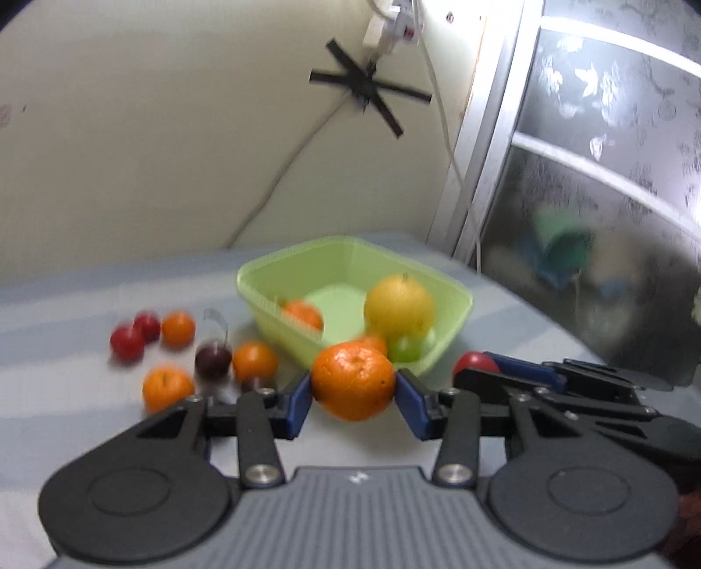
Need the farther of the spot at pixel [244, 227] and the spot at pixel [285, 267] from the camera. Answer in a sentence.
The spot at pixel [244, 227] is more distant.
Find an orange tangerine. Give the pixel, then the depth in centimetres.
[350, 372], 13 centimetres
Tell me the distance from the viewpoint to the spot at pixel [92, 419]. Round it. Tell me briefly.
Depth: 15 centimetres.
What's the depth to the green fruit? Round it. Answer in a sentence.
It's 26 centimetres away.
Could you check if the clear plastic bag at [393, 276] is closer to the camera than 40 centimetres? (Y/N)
This image doesn't seem to have a clear plastic bag in it.
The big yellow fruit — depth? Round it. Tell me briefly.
Somewhere near 27 centimetres.
